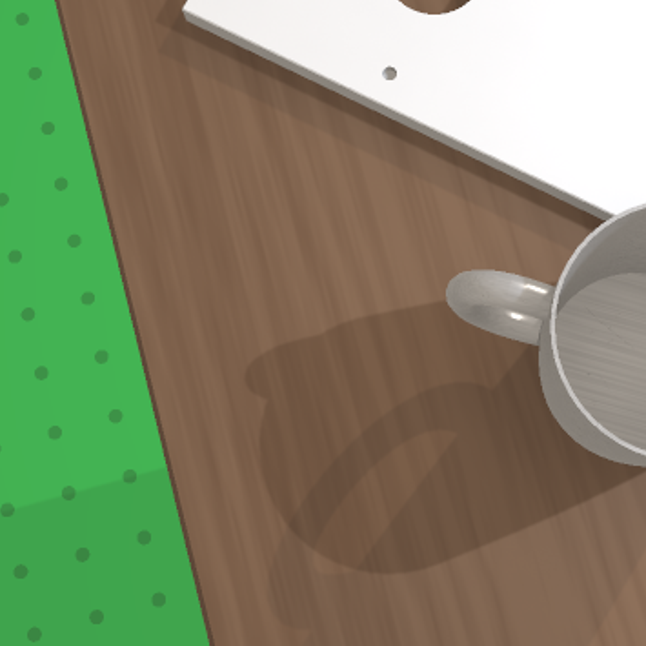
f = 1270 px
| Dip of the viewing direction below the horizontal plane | 79° |
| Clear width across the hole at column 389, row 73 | 0.5 centimetres |
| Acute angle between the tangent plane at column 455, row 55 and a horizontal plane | 0° |
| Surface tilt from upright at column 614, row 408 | 90° |
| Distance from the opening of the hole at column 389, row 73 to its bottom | 0.3 centimetres |
